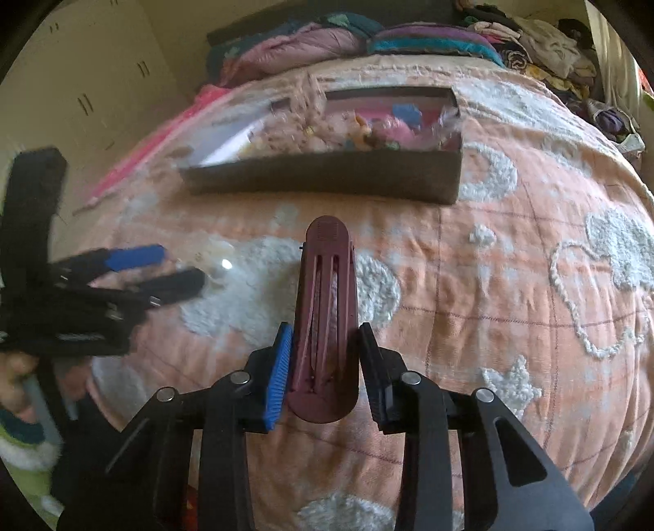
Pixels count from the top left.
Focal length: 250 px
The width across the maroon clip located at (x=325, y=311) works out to 29 mm.
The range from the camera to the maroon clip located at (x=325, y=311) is 115 mm.
